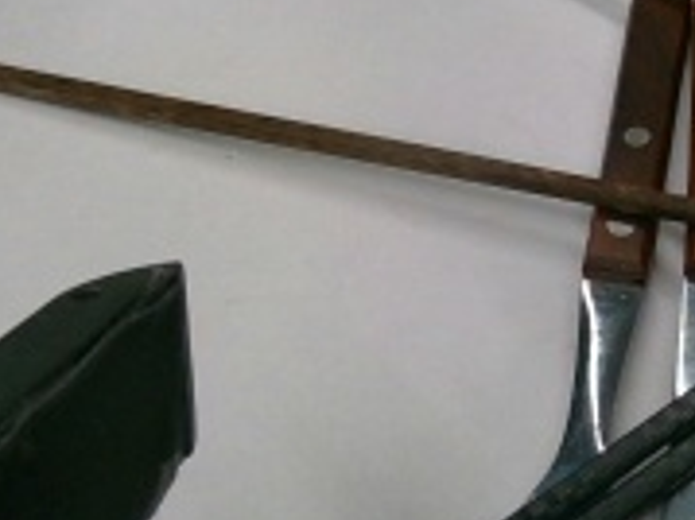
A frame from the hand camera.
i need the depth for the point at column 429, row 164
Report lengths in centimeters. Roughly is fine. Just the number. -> 19
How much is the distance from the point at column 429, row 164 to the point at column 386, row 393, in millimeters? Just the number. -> 57
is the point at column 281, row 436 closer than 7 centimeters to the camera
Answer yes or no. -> no
